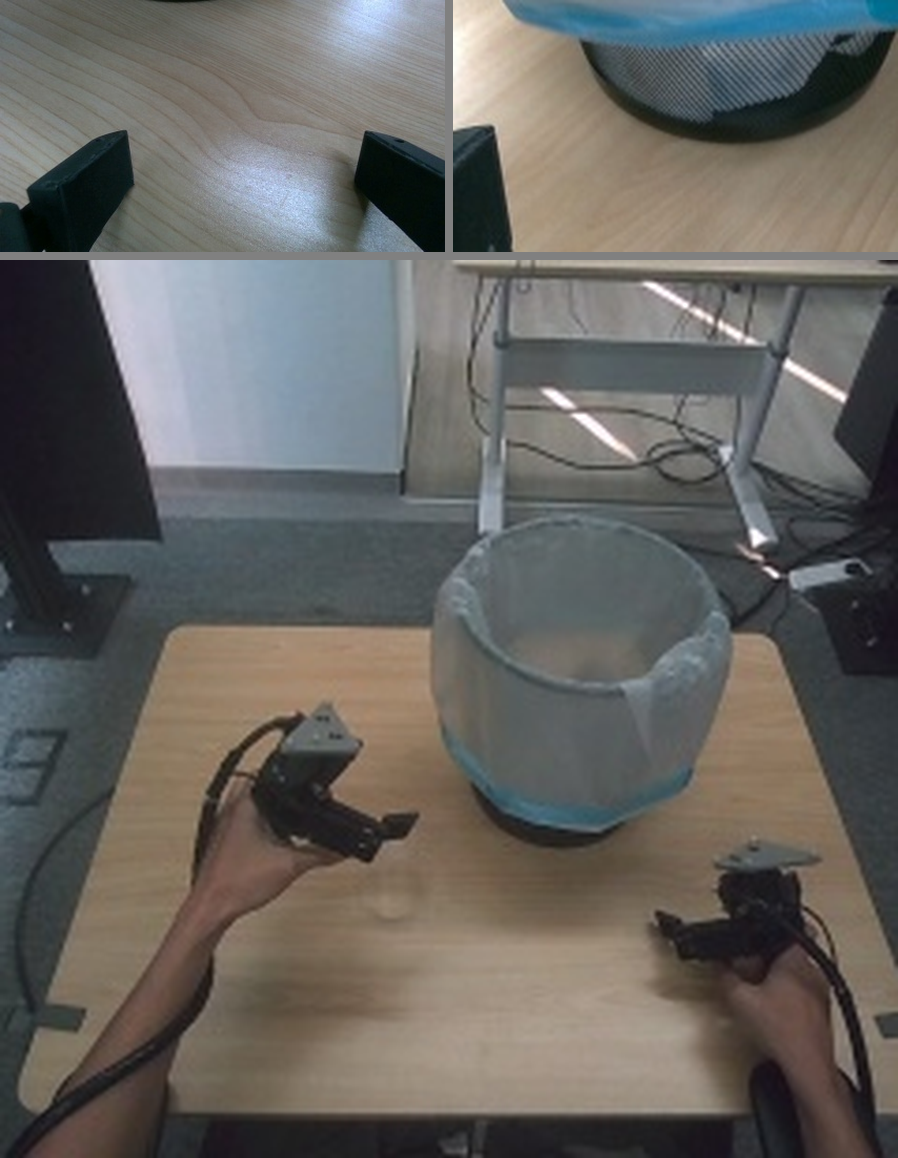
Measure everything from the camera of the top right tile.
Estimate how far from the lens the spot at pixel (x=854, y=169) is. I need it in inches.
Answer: 10.7 inches from the camera.
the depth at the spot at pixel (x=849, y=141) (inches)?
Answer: The spot at pixel (x=849, y=141) sits about 11.2 inches away.
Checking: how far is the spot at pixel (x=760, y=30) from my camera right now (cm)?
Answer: 17.8 centimetres.
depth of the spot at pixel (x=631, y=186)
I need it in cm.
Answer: Roughly 27.6 centimetres from the viewpoint.
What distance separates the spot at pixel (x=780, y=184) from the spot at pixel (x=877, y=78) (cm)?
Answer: About 9.7 centimetres.
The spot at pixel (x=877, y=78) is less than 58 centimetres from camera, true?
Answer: Yep.
